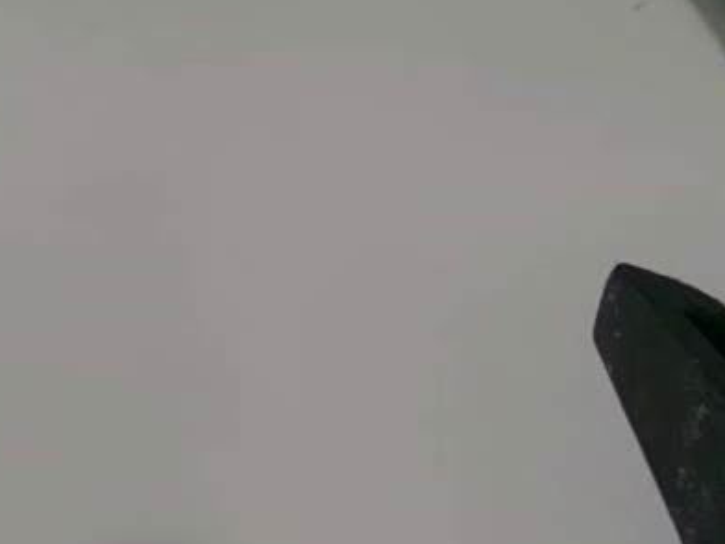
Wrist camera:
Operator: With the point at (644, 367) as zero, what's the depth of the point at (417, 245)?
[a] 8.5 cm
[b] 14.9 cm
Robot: [b] 14.9 cm
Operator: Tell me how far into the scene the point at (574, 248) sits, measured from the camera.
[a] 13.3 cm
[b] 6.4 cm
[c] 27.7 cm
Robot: [c] 27.7 cm
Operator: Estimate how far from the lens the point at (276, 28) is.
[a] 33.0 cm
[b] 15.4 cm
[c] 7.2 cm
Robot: [a] 33.0 cm
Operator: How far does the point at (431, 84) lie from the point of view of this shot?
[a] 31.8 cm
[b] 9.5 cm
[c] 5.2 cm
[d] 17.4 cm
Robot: [a] 31.8 cm
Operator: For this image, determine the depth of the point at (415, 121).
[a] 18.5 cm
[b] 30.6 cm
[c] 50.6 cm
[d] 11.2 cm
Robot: [b] 30.6 cm
